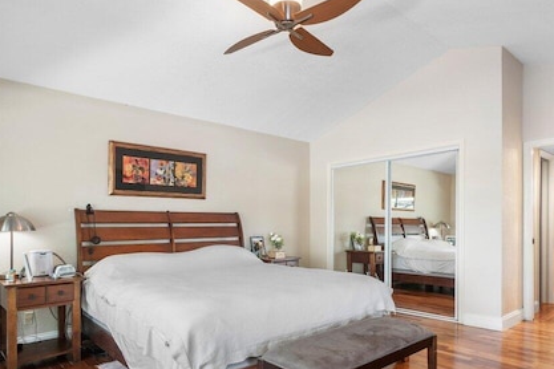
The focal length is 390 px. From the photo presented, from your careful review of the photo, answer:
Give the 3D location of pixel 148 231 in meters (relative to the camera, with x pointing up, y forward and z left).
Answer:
(-0.53, 4.27, 1.44)

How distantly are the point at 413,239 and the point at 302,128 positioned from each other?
7.29ft

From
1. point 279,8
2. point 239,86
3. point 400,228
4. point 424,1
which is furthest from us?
point 400,228

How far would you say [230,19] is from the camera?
137 inches

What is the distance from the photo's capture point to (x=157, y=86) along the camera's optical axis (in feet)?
13.6

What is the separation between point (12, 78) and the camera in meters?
3.50

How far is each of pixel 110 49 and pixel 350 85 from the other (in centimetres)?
292

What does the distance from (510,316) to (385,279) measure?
149 cm

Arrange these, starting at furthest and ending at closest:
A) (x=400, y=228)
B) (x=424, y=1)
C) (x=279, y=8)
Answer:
(x=400, y=228) → (x=424, y=1) → (x=279, y=8)

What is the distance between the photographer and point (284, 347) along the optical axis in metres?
2.20

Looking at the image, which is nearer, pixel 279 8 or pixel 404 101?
pixel 279 8

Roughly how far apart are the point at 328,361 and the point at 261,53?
310 cm

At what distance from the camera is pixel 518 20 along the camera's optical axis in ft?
12.7

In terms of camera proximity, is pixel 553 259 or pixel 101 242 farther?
pixel 553 259

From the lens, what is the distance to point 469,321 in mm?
4489

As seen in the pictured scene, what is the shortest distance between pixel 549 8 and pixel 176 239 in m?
4.17

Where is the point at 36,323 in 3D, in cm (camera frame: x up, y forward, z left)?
(-130, 348, 226)

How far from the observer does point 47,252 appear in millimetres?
3318

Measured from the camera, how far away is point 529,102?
5018 millimetres

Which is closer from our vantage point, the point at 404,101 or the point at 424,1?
the point at 424,1

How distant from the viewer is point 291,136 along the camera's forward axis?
19.8ft

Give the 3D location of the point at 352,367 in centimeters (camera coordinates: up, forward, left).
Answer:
(-98, 206, -40)

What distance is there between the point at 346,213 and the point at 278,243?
46.7 inches
